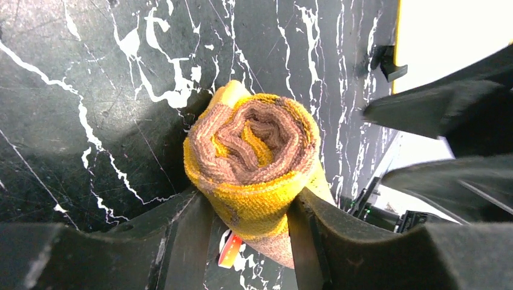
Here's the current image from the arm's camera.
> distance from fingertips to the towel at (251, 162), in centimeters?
4.3 centimeters.
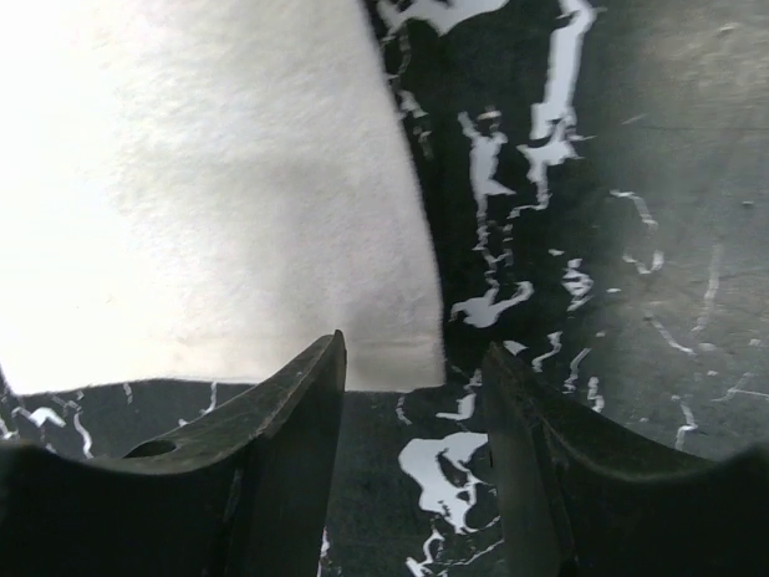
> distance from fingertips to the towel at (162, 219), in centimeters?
8.1 centimeters.
